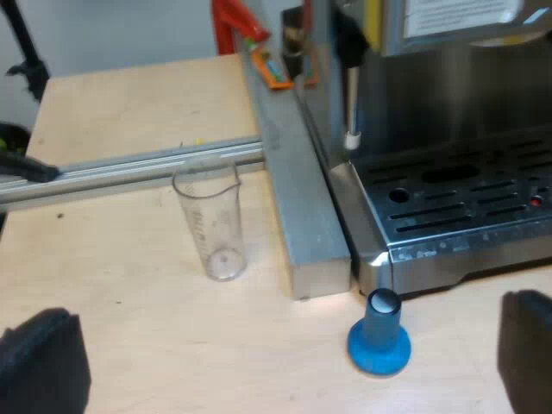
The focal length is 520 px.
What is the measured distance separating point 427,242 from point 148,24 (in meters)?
0.986

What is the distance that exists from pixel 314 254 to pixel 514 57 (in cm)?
24.9

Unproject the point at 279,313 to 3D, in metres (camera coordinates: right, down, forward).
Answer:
(-0.003, 0.081, 0.455)

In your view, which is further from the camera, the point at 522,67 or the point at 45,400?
the point at 522,67

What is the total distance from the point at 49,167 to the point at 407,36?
0.413 meters

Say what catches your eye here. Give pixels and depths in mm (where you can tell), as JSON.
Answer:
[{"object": "thinner metal rail", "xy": [129, 168], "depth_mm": 567}, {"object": "steam wand", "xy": [352, 95], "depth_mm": 449}, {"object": "clear measuring glass", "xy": [210, 219]}, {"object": "blue tamper", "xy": [379, 332], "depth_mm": 381}, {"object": "metal bar", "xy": [302, 198], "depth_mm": 481}, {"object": "espresso machine", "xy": [483, 112], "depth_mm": 501}]

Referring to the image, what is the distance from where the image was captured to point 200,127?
655 millimetres

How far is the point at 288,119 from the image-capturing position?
1.868ft

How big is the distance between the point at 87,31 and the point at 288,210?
94.9cm

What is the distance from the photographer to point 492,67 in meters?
0.468

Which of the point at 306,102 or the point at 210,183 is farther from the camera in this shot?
the point at 306,102

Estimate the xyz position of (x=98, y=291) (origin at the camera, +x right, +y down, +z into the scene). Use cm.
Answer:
(-17.0, 6.5, 48.5)

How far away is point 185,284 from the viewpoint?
1.586 ft

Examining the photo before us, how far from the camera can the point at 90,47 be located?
4.011 feet

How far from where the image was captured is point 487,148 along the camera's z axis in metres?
0.506

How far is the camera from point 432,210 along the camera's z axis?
0.452 m

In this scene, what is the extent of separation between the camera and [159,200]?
56.6 cm

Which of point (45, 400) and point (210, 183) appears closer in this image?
point (45, 400)
